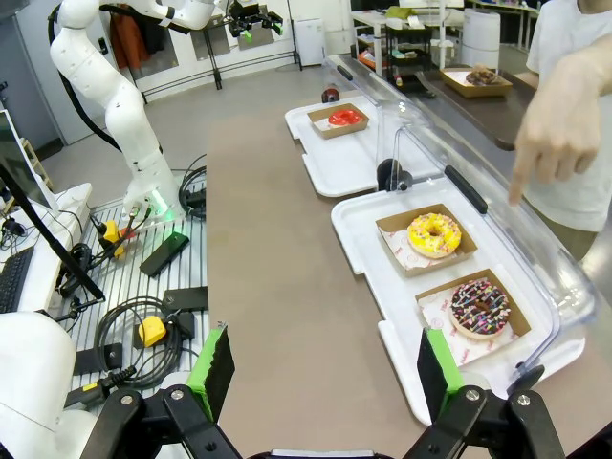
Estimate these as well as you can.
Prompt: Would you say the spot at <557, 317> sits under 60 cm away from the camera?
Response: yes

